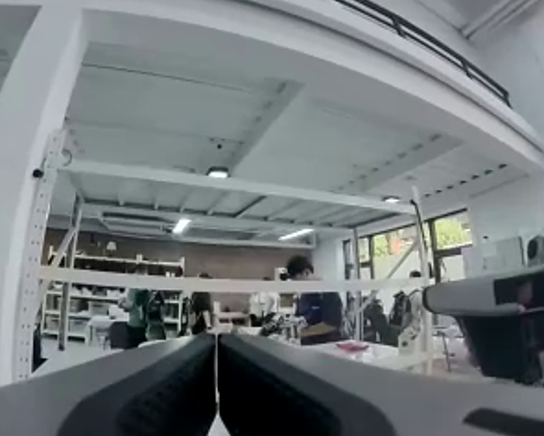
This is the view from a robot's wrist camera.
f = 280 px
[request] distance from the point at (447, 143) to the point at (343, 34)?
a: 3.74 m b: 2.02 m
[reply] b
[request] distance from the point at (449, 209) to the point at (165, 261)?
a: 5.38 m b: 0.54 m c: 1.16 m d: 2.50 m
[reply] a
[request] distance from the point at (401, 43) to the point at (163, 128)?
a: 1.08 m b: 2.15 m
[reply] b
